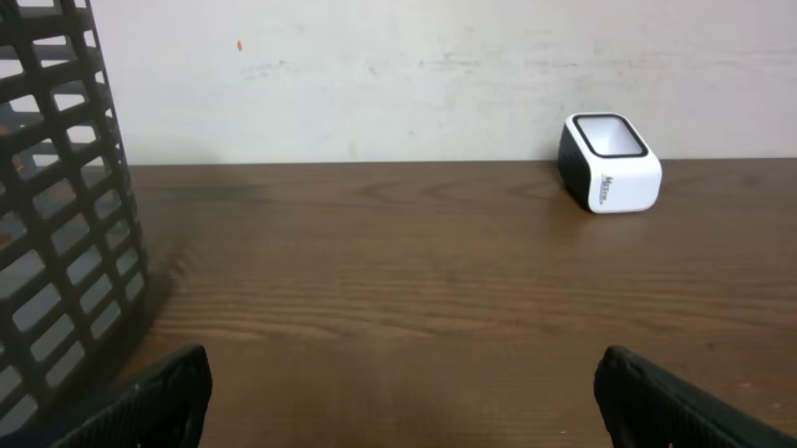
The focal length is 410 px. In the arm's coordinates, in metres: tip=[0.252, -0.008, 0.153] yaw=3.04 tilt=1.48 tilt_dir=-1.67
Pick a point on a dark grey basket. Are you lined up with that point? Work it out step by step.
Dark grey basket: pixel (79, 294)
Going straight down, the gripper lands: below the image
Error right in the image ≈ -0.210 m
Error up in the image ≈ 0.135 m
Image right, in the arm's axes = (cos(yaw), sin(yaw)) = (cos(3.04), sin(3.04)) = (-0.995, 0.101)
Image up, in the arm's axes = (-sin(yaw), cos(yaw)) = (-0.101, -0.995)
Move = error right · image right + error up · image up = -0.210 · (-0.995, 0.101) + 0.135 · (-0.101, -0.995) = (0.195, -0.156) m
New position = tip + move = (0.252, -0.008) + (0.195, -0.156) = (0.447, -0.164) m
Distance to move = √(0.195² + (-0.156)²) = 0.250 m
Lined up (within 0.02 m)? 0.250 ≥ 0.02, so no
